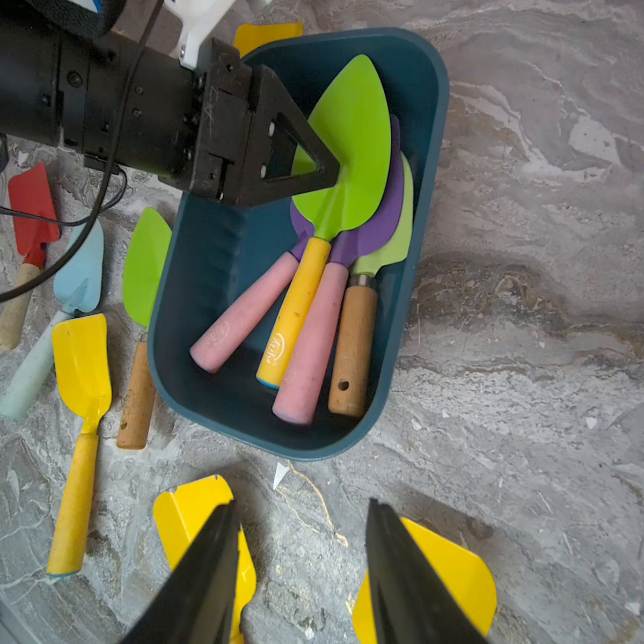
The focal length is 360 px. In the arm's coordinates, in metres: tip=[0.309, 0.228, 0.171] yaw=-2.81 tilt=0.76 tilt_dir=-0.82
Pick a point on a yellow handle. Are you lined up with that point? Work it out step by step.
Yellow handle: at (300, 312)
Where the gripper would land if lowered straight down: (395, 451)
Error right in the image ≈ -0.054 m
Error up in the image ≈ 0.085 m
Image right, in the arm's axes = (cos(yaw), sin(yaw)) = (cos(-2.81), sin(-2.81)) = (-0.946, -0.326)
Image up, in the arm's axes = (-sin(yaw), cos(yaw)) = (0.326, -0.946)
Move = error right * image right + error up * image up = -0.054 * (-0.946, -0.326) + 0.085 * (0.326, -0.946) = (0.079, -0.063) m
Target = tip + move = (0.309, 0.228) + (0.079, -0.063) = (0.388, 0.165) m
Length of the move = sqrt(0.079^2 + (-0.063)^2) = 0.101 m
Lined up (within 0.02 m)? 0.101 >= 0.02, so no
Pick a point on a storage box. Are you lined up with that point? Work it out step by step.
Storage box: at (434, 139)
Where the gripper would land if lowered straight down: (395, 451)
Error right in the image ≈ 0.039 m
Error up in the image ≈ 0.160 m
Image right, in the arm's axes = (cos(yaw), sin(yaw)) = (cos(-2.81), sin(-2.81)) = (-0.946, -0.326)
Image up, in the arm's axes = (-sin(yaw), cos(yaw)) = (0.326, -0.946)
Move = error right * image right + error up * image up = 0.039 * (-0.946, -0.326) + 0.160 * (0.326, -0.946) = (0.015, -0.164) m
Target = tip + move = (0.309, 0.228) + (0.015, -0.164) = (0.324, 0.064) m
Length of the move = sqrt(0.015^2 + (-0.164)^2) = 0.165 m
Lined up (within 0.02 m)? 0.165 >= 0.02, so no
